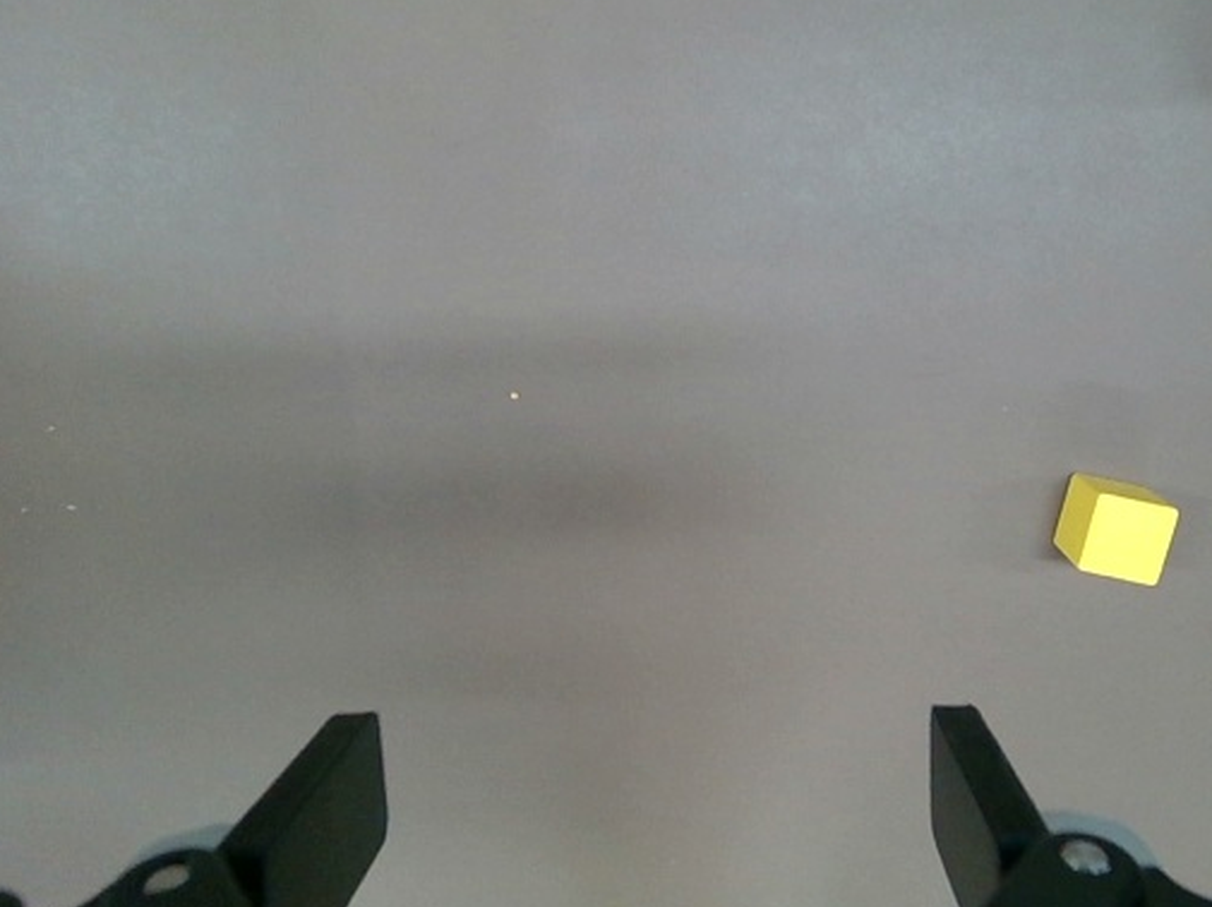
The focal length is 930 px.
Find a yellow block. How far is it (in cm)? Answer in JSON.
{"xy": [1114, 529], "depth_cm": 54.9}
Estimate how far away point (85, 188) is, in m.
0.58
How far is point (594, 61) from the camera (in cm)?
55.9
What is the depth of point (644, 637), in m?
0.62
